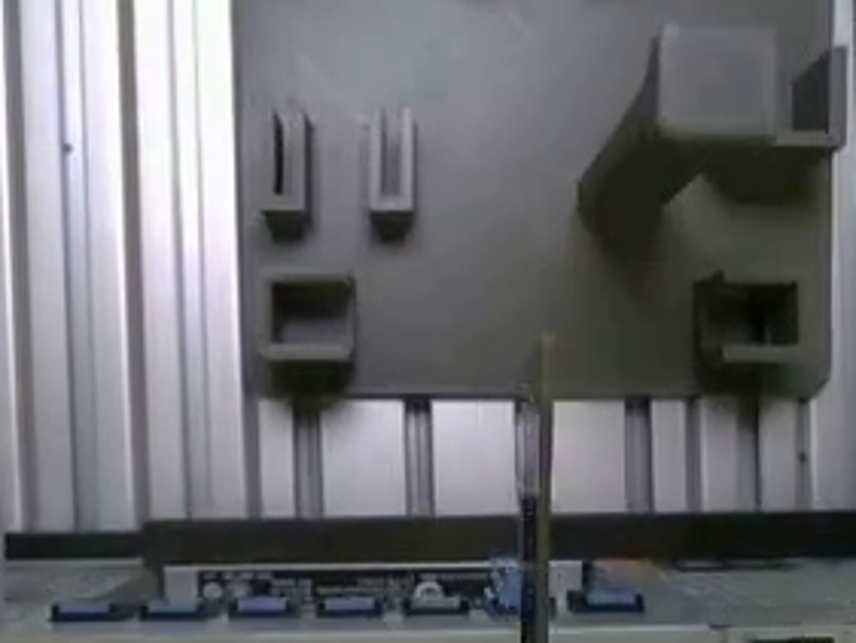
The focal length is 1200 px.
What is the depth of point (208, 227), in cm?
42.2
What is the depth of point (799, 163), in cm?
41.3
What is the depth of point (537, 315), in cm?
42.3
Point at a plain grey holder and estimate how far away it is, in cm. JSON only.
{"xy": [546, 71], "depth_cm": 41.8}
